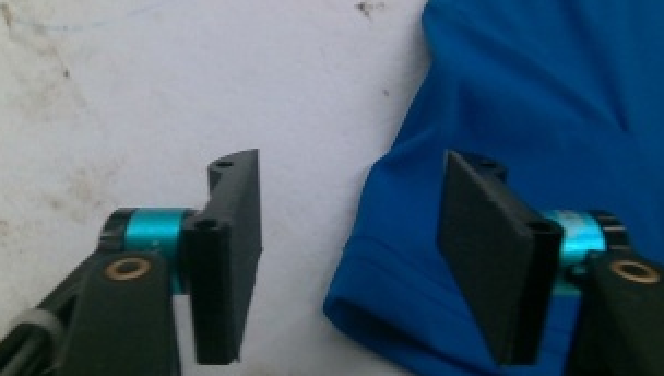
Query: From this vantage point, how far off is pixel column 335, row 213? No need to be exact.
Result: Around 143 millimetres.
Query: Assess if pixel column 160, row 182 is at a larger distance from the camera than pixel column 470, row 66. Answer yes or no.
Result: No
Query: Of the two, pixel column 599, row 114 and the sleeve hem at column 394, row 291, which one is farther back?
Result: Looks like pixel column 599, row 114.
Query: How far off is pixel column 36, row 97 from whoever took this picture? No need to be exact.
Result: About 140 millimetres from the camera.
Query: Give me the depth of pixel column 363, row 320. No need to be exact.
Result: Roughly 128 millimetres.
